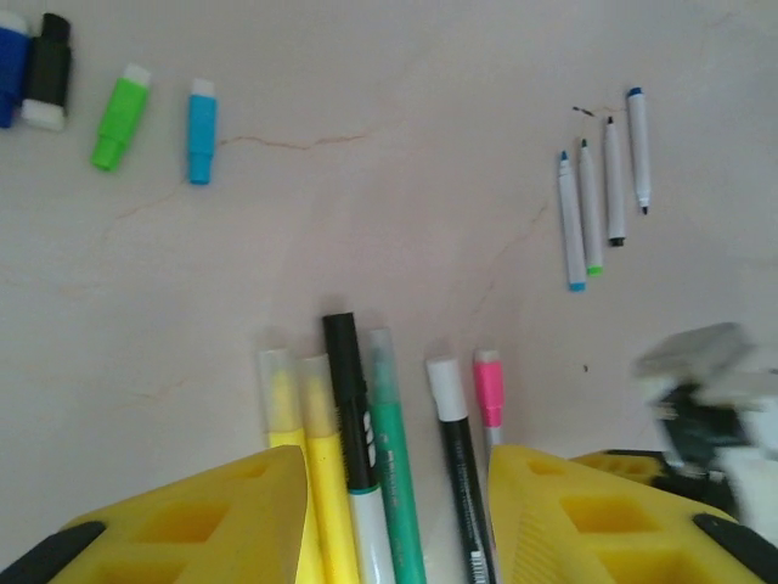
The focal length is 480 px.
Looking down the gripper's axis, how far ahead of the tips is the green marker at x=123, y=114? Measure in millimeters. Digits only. 123
